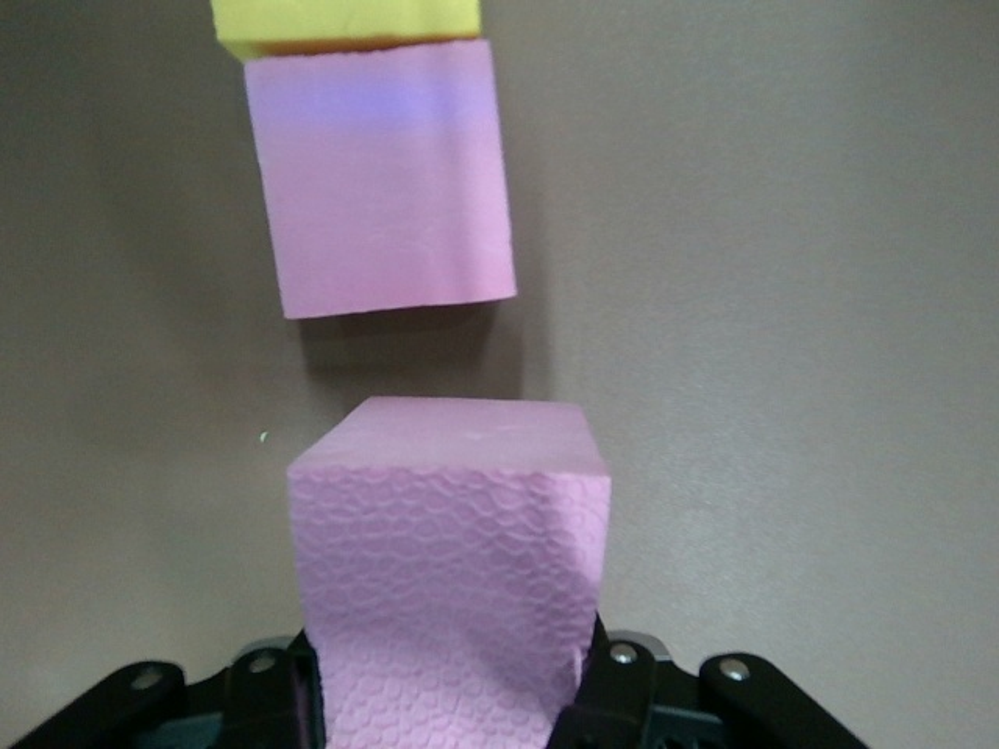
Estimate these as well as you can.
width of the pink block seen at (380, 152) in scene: 59 mm
